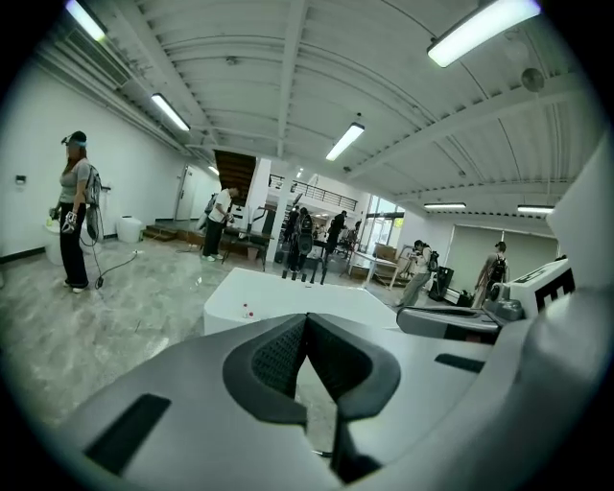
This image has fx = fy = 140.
Q: The spot at (196, 254) — depth? Use m.
A: 2.79
Q: Is the spot at (375, 162) further away from the camera than the spot at (287, 158)?
A: no
Q: Determine whether the spot at (297, 251) is positioned farther from the camera than the spot at (273, 291).
A: yes
Q: Range to the spot at (424, 175)? Use m.
A: 2.68
Q: Say the depth of the spot at (227, 246). Use m.
A: 3.55
Q: For the log: distance between the spot at (424, 175) and the spot at (287, 158)? Use m.
A: 3.49
